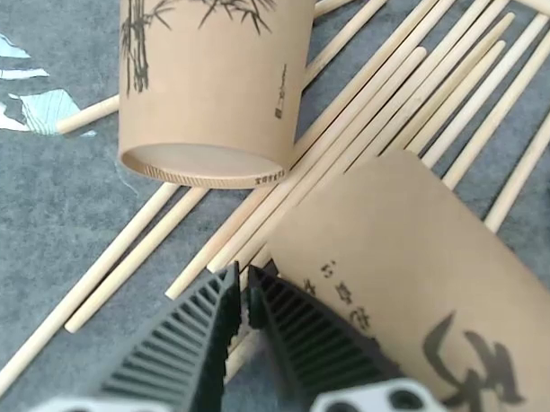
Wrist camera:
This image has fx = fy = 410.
From this vantage point, how far off is the point at (x=42, y=374)? -> I'd estimate 13.1cm.
For this image, determine the depth of the point at (x=13, y=138). -> Roughly 14.0cm.
How far is the point at (x=9, y=235) from where the picture was taken? -> Roughly 13.5cm.
how far apart the point at (x=42, y=374) and the point at (x=260, y=356) -> I'd say 7.1cm.
distance from camera to the point at (x=260, y=356)? -> It's about 13.3cm away.
the depth at the point at (x=409, y=109)? -> Maybe 14.8cm.
Distance of the point at (x=115, y=47) from the lens? -> 15.1cm or so.
